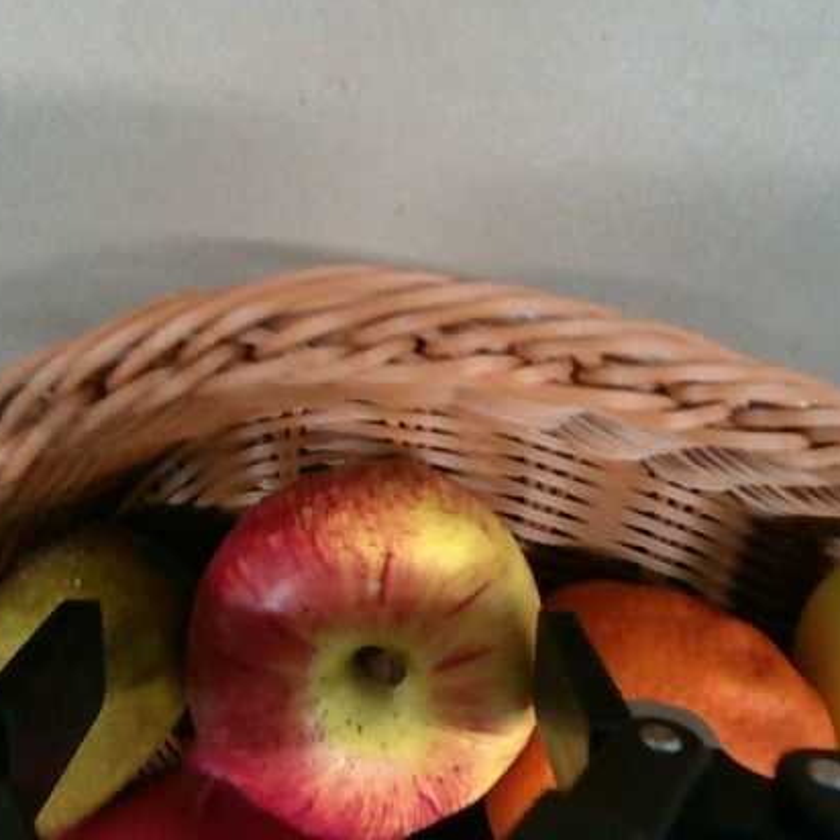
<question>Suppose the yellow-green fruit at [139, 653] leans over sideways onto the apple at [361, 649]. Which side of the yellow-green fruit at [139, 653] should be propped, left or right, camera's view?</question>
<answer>right</answer>
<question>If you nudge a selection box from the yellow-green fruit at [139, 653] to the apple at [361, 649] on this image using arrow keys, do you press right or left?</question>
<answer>right</answer>
